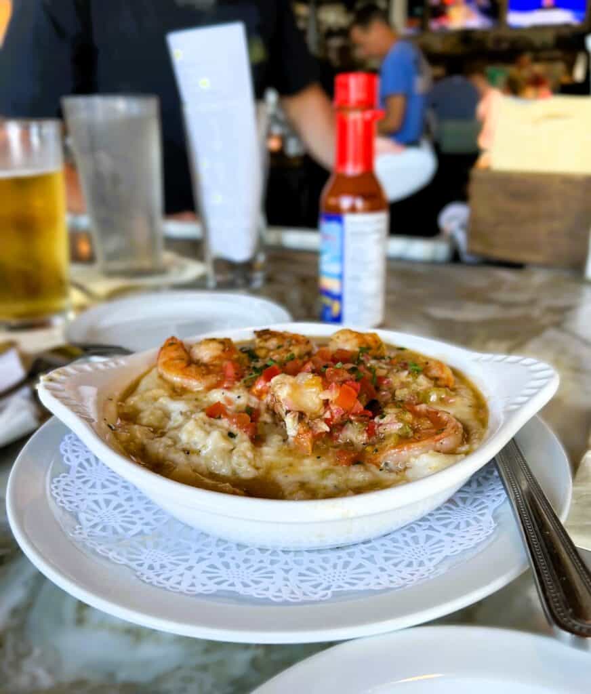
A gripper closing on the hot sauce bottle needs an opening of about 5 centimetres.
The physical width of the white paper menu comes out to 6 centimetres.
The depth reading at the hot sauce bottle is 70 centimetres.
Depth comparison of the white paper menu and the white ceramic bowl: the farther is the white paper menu.
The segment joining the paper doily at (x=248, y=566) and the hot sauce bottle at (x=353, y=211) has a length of 32 centimetres.
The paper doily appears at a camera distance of 45 centimetres.
